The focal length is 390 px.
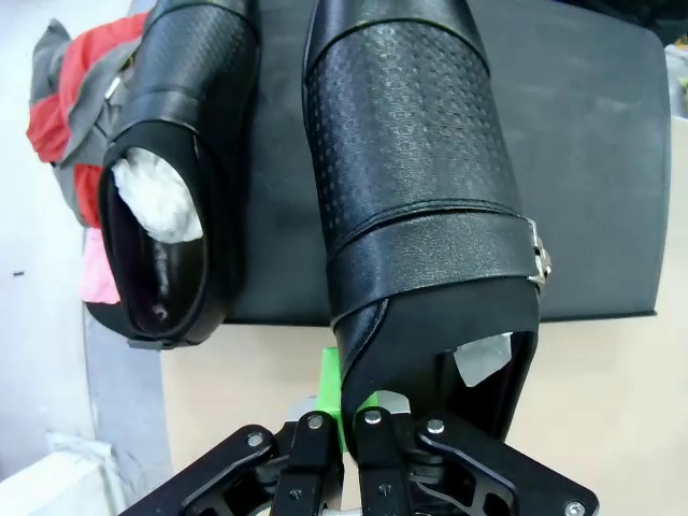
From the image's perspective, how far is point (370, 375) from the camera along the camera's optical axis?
0.384 ft

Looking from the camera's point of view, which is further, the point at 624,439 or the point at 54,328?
the point at 54,328

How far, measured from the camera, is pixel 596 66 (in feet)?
0.758

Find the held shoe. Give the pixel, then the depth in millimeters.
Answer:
(414, 183), 122 millimeters

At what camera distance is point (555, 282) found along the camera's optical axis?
0.880 ft

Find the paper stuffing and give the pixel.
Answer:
(484,356)

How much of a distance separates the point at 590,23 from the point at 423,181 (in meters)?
0.257

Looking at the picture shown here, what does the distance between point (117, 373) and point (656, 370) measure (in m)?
1.586

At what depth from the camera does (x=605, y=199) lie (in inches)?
9.99

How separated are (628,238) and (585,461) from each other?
0.247 meters

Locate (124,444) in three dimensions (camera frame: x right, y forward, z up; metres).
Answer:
(-0.890, 1.278, -0.725)

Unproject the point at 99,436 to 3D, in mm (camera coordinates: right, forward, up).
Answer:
(-1022, 1284, -718)

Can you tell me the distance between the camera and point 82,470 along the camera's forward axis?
114.9cm

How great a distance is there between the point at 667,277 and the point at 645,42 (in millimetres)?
252

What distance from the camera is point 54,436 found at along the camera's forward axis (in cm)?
127.2

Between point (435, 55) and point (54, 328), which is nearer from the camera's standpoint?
point (435, 55)

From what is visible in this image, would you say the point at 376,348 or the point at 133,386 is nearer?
the point at 376,348

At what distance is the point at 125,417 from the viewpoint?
1.281 metres

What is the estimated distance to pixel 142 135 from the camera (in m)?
0.159
